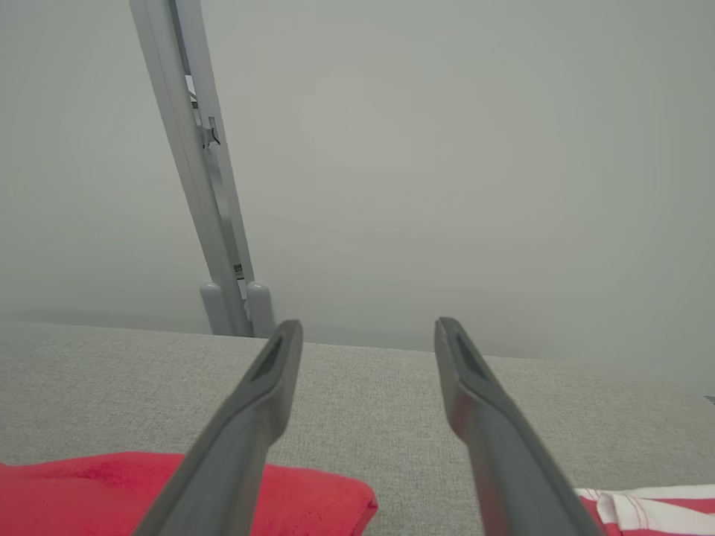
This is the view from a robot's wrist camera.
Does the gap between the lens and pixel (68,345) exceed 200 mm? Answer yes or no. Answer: Yes.
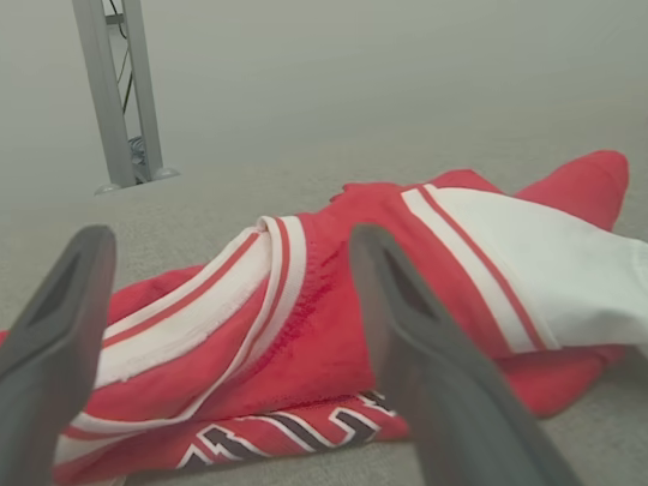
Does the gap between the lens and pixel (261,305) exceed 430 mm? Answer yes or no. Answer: No.
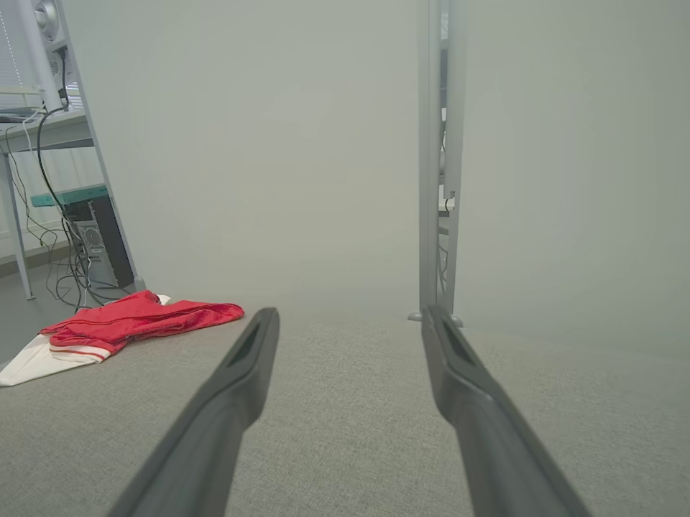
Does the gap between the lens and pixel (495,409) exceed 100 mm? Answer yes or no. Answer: No.
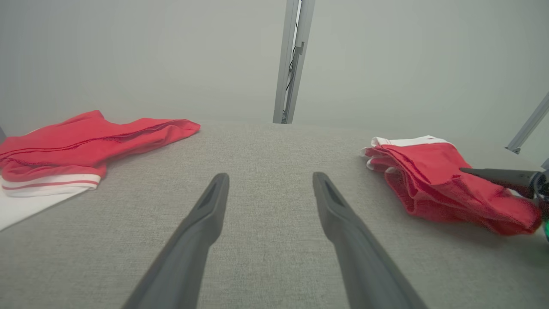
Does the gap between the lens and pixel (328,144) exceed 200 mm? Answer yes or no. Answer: Yes.
